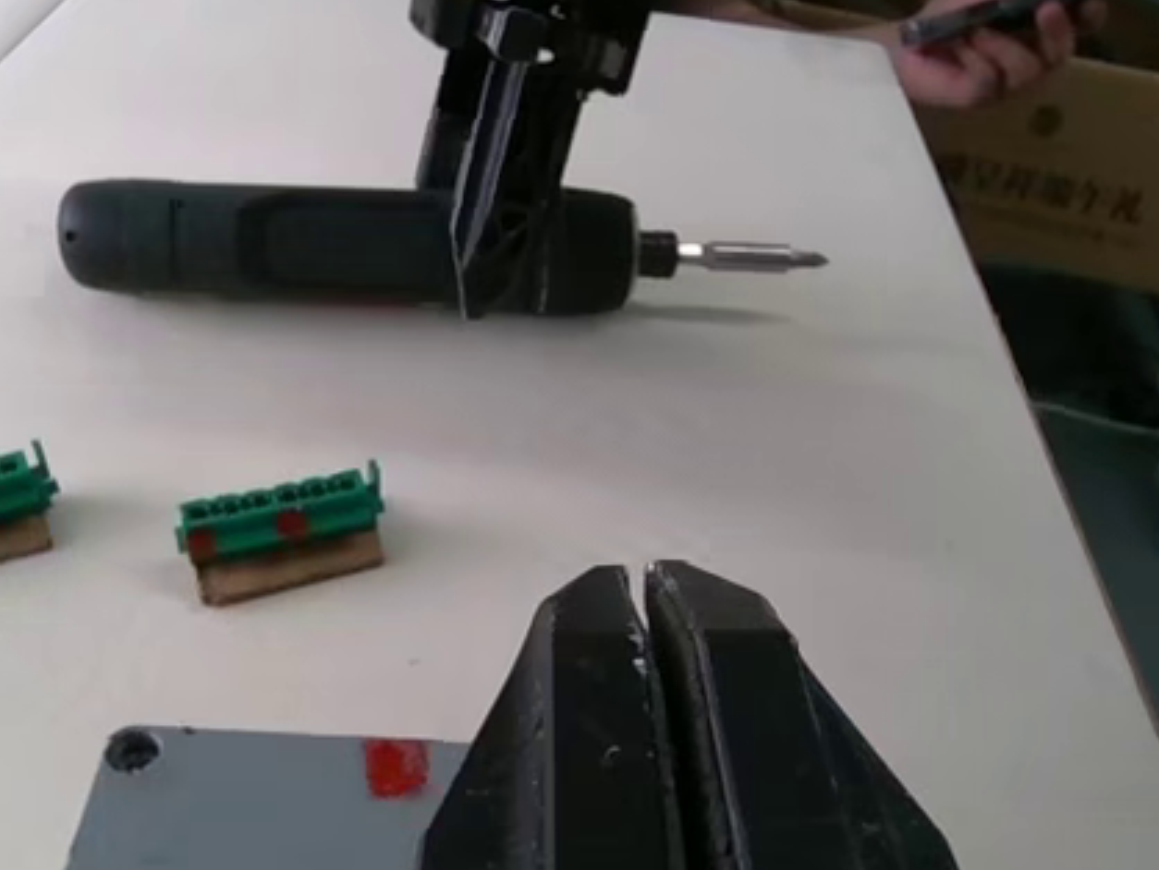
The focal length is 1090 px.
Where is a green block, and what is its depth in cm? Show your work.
Location: (264, 519)
Edges: (179, 537), (380, 496)
Span in pixels = sqrt((380 - 179)^2 + (537 - 496)^2) = 205 px
Real span: about 4.8 cm
Depth = focal length * real span / span in pixels = 1090 * 4.8 / 205 = 25.5 cm
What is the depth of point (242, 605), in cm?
25.8
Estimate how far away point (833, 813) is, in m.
0.06
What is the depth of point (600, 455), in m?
0.30
